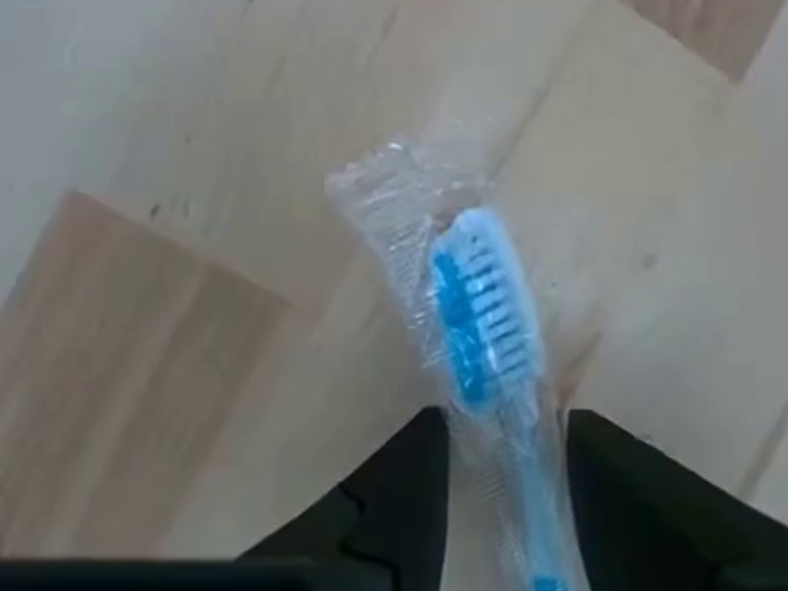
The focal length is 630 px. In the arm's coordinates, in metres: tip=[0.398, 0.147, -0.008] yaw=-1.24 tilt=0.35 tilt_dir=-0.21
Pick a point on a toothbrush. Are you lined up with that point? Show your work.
Toothbrush: at (479, 292)
Spot straight below the gripper: (508, 433)
Offset right in the picture ≈ -0.006 m
Offset up in the picture ≈ 0.024 m
Picture right, in the arm's axes = (cos(yaw), sin(yaw)) = (cos(-1.24), sin(-1.24)) = (0.325, -0.946)
Picture up, in the arm's axes = (-sin(yaw), cos(yaw)) = (0.946, 0.325)
Move = offset right × picture right + offset up × picture up = -0.006 × (0.325, -0.946) + 0.024 × (0.946, 0.325) = (0.021, 0.013) m
Target = tip + move = (0.398, 0.147) + (0.021, 0.013) = (0.419, 0.160) m
Distance to move = √(0.021² + 0.013²) = 0.025 m
Lined up (within 0.02 m)? 0.025 ≥ 0.02, so no
